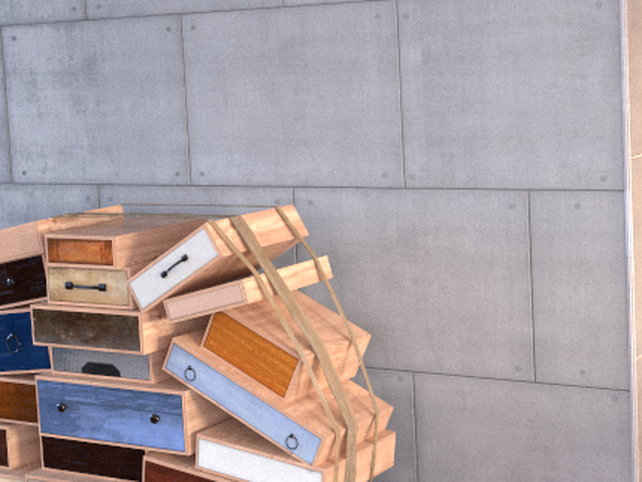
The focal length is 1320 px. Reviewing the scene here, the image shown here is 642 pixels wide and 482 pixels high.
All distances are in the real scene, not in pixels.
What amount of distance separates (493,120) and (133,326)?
4.77 feet

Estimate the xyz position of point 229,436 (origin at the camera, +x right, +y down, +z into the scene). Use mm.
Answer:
(-313, 674, 4629)

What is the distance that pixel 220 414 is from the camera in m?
4.81

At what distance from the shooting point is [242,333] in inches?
179

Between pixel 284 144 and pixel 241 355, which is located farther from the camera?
pixel 284 144

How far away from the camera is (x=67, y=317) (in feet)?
15.8

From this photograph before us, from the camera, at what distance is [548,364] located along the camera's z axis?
4680 millimetres

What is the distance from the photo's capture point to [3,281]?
202 inches

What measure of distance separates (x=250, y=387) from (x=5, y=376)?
47.9 inches

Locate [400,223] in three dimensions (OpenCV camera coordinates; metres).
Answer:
(0.30, -0.07, 4.93)

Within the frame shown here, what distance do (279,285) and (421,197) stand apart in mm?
696

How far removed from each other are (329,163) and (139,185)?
37.6 inches

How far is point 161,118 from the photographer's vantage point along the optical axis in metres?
5.47

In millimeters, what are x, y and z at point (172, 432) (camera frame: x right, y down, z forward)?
(-514, 665, 4691)

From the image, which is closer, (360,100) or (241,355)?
(241,355)

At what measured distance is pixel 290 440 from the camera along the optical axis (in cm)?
443

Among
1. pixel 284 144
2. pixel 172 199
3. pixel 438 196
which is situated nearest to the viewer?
pixel 438 196

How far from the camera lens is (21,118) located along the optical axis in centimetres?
590

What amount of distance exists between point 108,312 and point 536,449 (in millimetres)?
1604

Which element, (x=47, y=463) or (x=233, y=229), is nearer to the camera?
(x=233, y=229)

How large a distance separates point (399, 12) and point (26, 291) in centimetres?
175

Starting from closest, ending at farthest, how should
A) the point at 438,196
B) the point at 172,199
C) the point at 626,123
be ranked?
the point at 626,123
the point at 438,196
the point at 172,199

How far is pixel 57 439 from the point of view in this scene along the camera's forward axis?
5.07 metres
